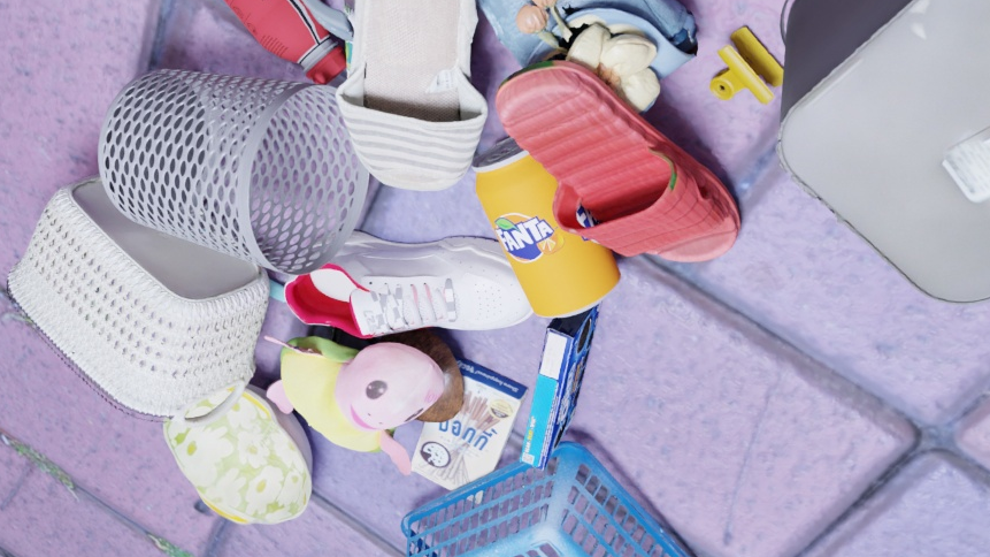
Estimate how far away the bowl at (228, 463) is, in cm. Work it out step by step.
Opposite edges: (168, 448), (310, 448)
Physical size across the view ≈ 15.6 cm
Size in the image = 310 − 168 = 142 px
Focal length ≈ 1060 px
Depth = focal length × physical size ÷ size in the image = 1060 × 15.6 ÷ 142 = 116.5 cm
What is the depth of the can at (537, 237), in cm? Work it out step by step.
Opposite edges: (500, 140), (585, 311)
Physical size across the view ≈ 15.5 cm
Size in the image = √((585 − 500)² + (311 − 140)²) = 191 px
Depth = focal length × physical size ÷ size in the image = 1060 × 15.5 ÷ 191 = 86.0 cm
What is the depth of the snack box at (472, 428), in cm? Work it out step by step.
Opposite edges: (493, 370), (442, 487)
Physical size across the view ≈ 12.6 cm
Size in the image = √((493 − 442)² + (487 − 370)²) = 128 px
Depth = focal length × physical size ÷ size in the image = 1060 × 12.6 ÷ 128 = 104.3 cm
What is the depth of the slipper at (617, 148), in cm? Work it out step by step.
Opposite edges: (501, 84), (713, 259)
Physical size across the view ≈ 20.0 cm
Size in the image = √((713 − 501)² + (259 − 84)²) = 275 px
Depth = focal length × physical size ÷ size in the image = 1060 × 20.0 ÷ 275 = 77.1 cm
